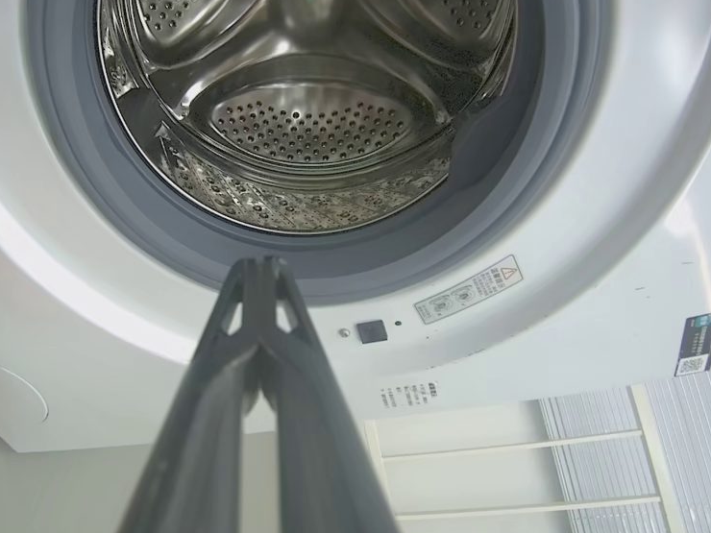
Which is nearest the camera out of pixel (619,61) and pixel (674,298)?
pixel (619,61)

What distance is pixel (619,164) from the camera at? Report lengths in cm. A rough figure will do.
32 cm

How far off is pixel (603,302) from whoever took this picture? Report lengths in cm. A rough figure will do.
37 cm

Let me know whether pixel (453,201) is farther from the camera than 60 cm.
no

